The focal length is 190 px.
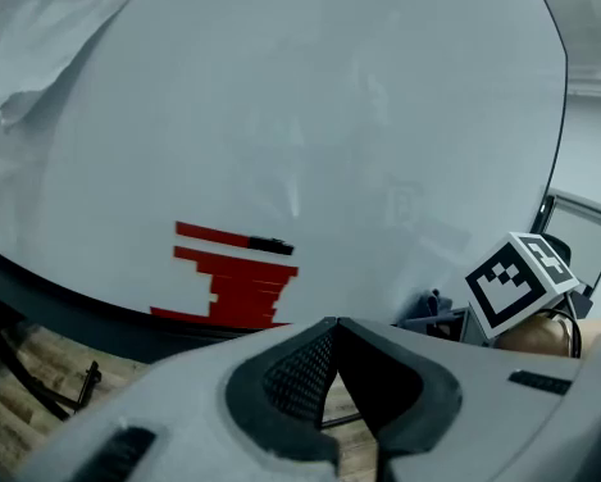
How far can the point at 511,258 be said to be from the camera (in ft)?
0.31

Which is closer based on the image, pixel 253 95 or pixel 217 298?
pixel 253 95

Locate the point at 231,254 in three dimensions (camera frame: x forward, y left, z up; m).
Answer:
(0.158, 0.056, -0.011)

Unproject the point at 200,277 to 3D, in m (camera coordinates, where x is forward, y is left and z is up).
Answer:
(0.160, 0.085, -0.031)

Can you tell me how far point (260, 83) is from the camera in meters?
0.10

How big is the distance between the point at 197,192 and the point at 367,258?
0.16m

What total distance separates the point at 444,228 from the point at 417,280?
0.07m

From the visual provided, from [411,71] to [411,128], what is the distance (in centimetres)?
5.2

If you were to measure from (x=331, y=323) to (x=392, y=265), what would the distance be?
0.437 feet

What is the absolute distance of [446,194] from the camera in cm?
17.4

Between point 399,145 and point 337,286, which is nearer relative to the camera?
point 399,145

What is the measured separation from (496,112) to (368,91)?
0.663 ft

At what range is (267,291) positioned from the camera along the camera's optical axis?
0.591 ft

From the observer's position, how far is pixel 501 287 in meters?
0.10

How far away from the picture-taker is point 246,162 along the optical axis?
0.415ft

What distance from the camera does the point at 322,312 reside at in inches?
8.09

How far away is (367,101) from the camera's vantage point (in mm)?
120

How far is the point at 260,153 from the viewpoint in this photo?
0.411 ft

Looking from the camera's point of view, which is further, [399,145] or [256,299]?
[256,299]

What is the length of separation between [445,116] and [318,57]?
0.13 metres

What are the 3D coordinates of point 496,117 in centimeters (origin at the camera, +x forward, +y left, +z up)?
(14.0, -24.4, 15.9)
